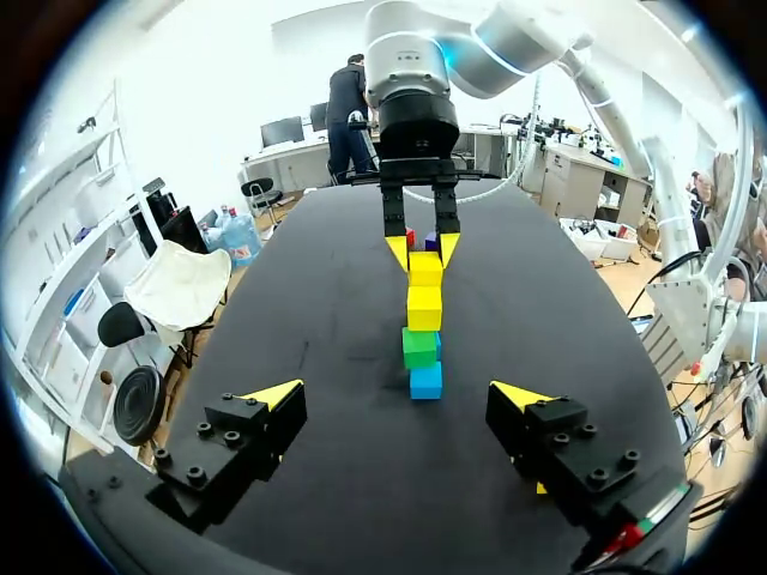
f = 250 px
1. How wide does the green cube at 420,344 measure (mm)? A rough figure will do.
31 mm
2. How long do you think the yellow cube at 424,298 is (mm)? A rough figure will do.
42 mm
